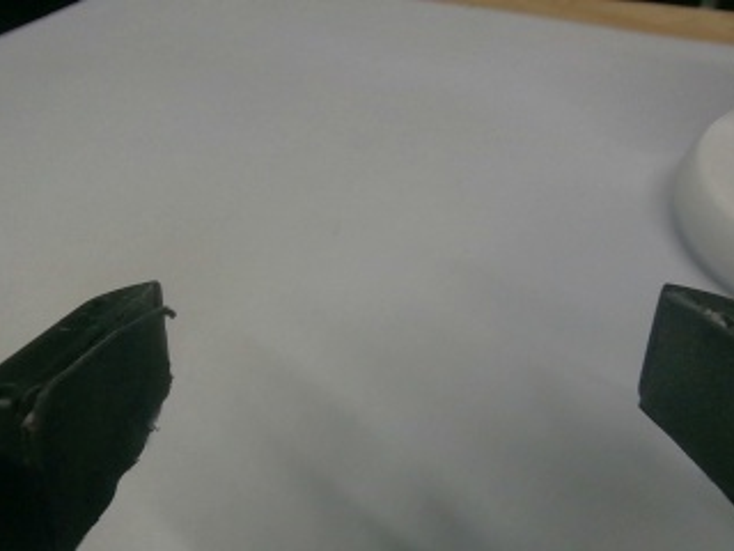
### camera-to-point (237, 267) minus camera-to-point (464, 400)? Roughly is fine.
It's 5 centimetres farther away.

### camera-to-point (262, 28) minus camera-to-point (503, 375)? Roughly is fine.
It's 23 centimetres farther away.

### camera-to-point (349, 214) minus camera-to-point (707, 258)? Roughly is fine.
It's 5 centimetres farther away.

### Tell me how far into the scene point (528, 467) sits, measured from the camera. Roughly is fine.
15 centimetres from the camera.

